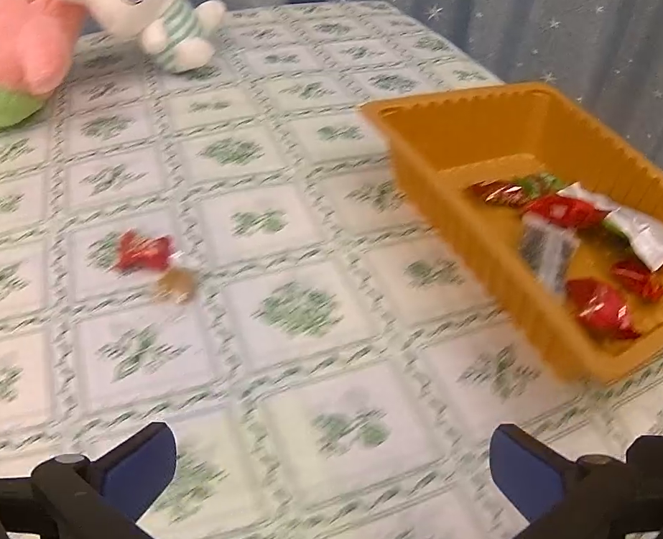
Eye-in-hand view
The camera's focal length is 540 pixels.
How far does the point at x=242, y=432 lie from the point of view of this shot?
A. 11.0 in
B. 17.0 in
A
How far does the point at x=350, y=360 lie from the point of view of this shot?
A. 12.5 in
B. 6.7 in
A
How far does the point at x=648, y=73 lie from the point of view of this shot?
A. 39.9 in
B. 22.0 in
A
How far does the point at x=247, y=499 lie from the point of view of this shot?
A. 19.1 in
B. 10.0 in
B
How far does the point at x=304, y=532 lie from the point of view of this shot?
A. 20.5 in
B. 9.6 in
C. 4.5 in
B
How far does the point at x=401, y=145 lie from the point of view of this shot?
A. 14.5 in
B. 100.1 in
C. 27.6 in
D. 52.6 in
A
